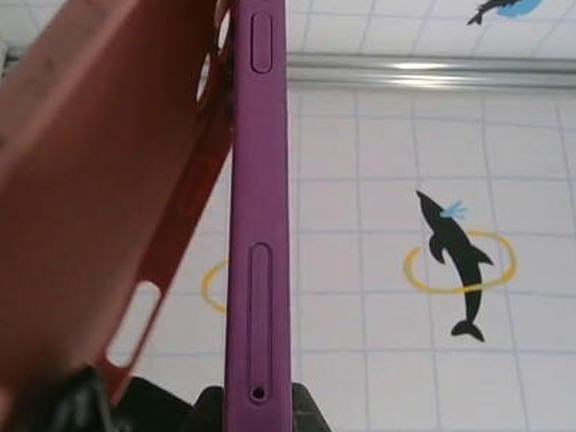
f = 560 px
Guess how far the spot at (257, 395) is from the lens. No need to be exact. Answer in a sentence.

It's roughly 68 mm from the lens.

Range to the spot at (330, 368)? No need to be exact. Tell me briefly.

Looks like 625 mm.

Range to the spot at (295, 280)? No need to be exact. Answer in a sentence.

Its depth is about 658 mm.

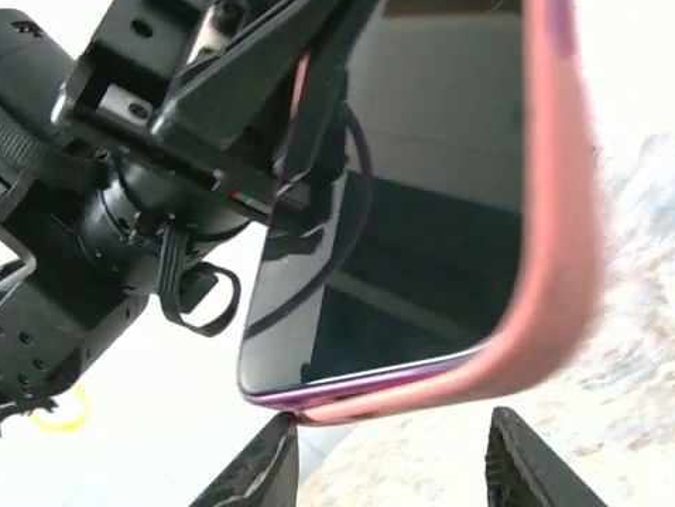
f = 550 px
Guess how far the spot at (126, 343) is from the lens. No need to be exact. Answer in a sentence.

It's roughly 731 mm from the lens.

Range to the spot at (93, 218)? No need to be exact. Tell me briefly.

Looks like 232 mm.

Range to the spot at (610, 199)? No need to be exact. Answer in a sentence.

Its depth is about 634 mm.

